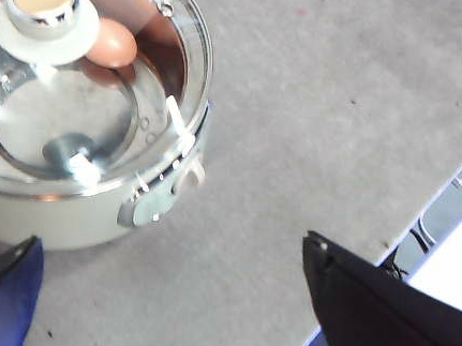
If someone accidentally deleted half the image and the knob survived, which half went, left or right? Right
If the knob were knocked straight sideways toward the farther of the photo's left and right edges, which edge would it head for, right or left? Right
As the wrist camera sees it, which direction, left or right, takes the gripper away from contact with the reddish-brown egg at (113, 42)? Right
